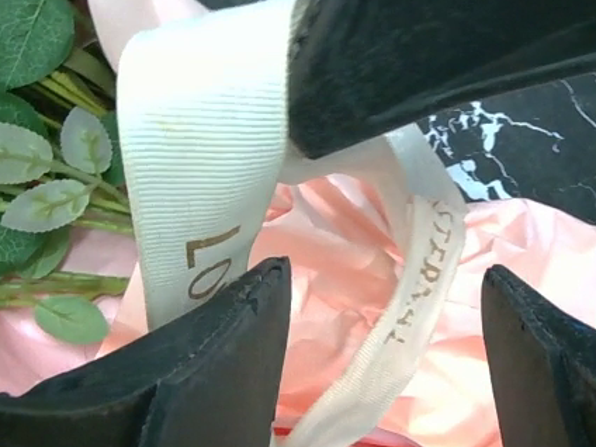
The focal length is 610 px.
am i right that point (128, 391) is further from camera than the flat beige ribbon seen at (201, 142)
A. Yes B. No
B.
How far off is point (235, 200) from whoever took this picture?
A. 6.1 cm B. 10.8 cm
B.
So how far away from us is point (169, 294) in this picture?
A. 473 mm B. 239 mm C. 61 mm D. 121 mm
D.
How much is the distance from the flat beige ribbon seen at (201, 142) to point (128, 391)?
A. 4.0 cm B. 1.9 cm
A.
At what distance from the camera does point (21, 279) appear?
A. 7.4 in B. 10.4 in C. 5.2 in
B.
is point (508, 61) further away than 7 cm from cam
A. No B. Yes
B.
